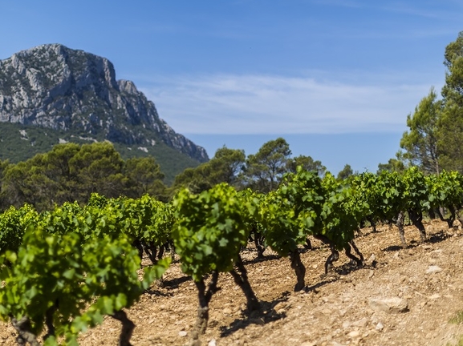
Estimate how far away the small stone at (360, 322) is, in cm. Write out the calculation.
Opposite edges: (353, 326), (368, 319)
Physical size ≈ 35.5 cm
Size in the image = √((368 − 353)² + (326 − 319)²) = 17 px
Focal length ≈ 510 px
Distance from the camera = focal length × physical size ÷ size in the image = 510 × 35.5 ÷ 17 = 1065.0 cm
